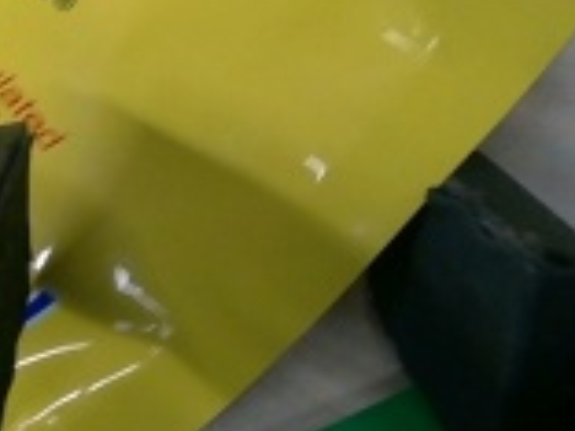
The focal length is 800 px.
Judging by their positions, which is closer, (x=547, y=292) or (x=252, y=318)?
(x=547, y=292)

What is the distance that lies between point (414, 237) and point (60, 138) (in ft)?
0.169

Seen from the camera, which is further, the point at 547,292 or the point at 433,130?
the point at 433,130

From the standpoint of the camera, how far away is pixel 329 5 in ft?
0.344

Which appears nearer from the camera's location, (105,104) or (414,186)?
(414,186)

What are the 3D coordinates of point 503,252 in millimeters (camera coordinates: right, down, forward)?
(18, 3, 75)

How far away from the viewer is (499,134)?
0.374ft

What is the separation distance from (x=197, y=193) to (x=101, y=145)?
1.6 centimetres

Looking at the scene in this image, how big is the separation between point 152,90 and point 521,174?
50mm

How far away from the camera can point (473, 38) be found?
0.102m

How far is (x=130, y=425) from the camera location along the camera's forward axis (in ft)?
0.344

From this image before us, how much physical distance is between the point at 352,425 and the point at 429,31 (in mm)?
51

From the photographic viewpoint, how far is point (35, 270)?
10.5cm

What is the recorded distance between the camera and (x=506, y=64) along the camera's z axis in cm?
10.1

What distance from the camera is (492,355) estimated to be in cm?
7.7

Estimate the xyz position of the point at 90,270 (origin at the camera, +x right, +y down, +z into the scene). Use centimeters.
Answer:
(-2.7, 0.8, 10.7)

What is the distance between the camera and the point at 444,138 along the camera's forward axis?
3.48 inches

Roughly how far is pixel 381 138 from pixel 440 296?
0.96 inches

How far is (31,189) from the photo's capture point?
0.359 feet

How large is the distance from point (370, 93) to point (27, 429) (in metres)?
0.062

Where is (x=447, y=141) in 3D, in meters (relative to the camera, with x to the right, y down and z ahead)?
(0.016, -0.008, 0.088)
